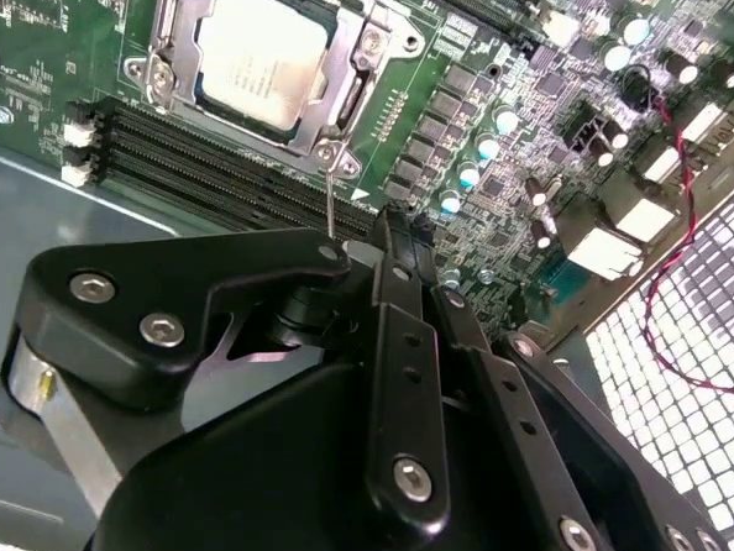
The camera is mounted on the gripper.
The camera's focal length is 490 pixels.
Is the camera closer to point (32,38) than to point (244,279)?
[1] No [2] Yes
1

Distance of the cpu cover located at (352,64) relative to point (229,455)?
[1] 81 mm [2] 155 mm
2

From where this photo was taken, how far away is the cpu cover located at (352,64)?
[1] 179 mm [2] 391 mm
1

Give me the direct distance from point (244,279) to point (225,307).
6 mm

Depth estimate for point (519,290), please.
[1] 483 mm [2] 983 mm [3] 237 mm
3

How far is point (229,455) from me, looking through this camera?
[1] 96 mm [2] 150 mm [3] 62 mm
3

